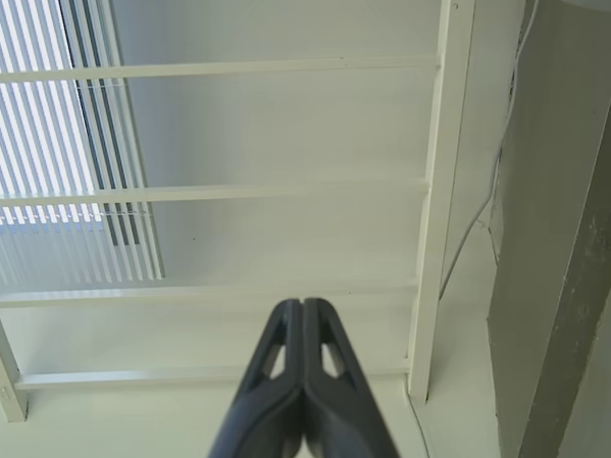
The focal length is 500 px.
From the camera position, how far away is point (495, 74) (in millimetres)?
983

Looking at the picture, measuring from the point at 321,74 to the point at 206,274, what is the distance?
48.3 centimetres

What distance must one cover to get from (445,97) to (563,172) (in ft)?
0.690

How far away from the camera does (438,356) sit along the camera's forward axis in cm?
104.8

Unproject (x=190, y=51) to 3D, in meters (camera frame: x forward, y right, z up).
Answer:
(0.956, -0.217, 0.332)

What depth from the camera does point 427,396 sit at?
1.018 m

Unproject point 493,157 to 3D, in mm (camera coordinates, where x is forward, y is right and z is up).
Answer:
(1036, 378, 143)

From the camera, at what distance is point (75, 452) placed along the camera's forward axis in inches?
37.87

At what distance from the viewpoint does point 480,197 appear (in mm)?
1061

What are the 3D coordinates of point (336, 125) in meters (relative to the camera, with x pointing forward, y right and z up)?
(1.033, 0.061, 0.207)

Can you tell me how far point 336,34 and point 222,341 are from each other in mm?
652

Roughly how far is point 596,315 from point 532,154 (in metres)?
0.284

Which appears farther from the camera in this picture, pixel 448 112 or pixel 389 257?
pixel 389 257

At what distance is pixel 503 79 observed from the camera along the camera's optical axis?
3.234 feet

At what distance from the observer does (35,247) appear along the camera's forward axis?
3.336 feet

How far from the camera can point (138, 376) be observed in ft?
3.289

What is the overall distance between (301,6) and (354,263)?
523 mm

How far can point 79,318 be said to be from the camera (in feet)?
3.463

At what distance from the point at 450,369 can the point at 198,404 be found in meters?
0.535
